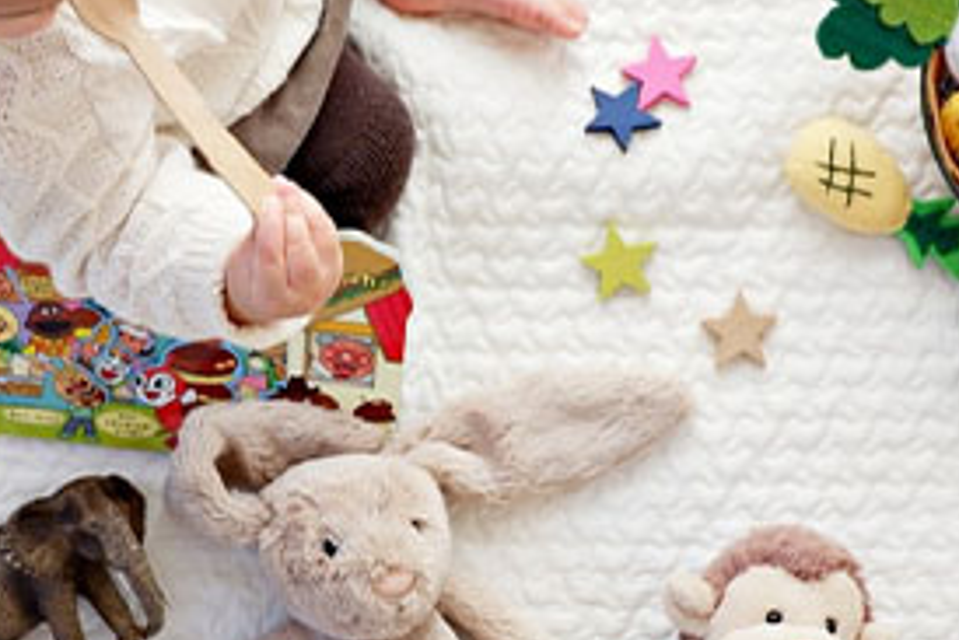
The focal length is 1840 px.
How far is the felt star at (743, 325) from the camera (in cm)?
102.6
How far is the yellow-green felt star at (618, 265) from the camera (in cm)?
103.7
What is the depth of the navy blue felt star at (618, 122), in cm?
104.5
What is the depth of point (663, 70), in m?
1.048
